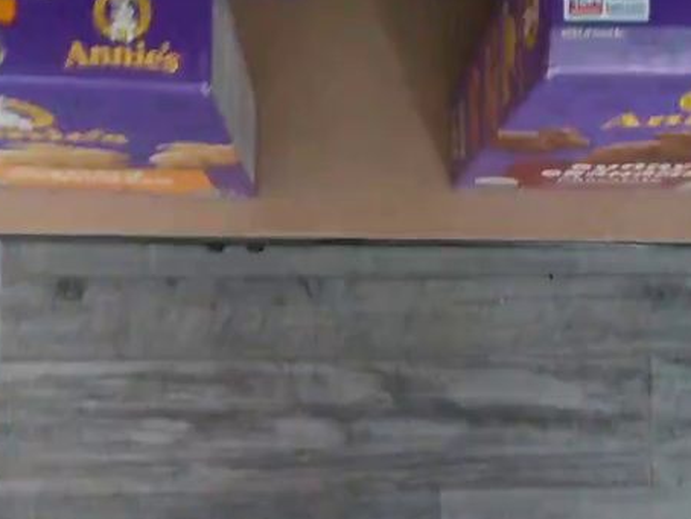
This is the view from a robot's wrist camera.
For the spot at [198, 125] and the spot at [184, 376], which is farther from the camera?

spot at [184, 376]

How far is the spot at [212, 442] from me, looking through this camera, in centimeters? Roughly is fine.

52

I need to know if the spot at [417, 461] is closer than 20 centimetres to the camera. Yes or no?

No

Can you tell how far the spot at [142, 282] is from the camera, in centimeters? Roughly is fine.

53

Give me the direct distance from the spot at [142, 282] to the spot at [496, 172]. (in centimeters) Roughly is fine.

22

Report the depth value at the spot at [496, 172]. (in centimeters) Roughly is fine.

42

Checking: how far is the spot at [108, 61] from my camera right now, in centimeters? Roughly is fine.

27

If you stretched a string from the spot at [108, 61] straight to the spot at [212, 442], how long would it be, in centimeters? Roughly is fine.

30

